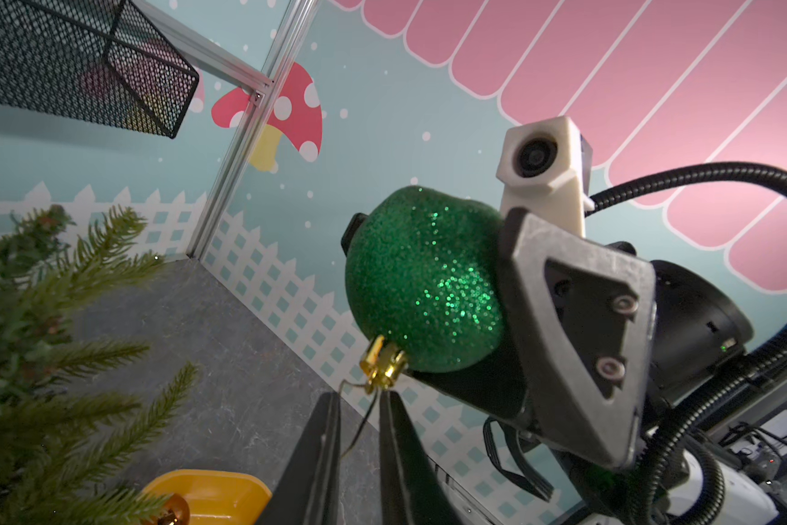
The glittery green ball near (422,248) appears at a camera distance of 7.7 cm.
The glittery green ball near (422,248) is roughly 4.1 cm across.
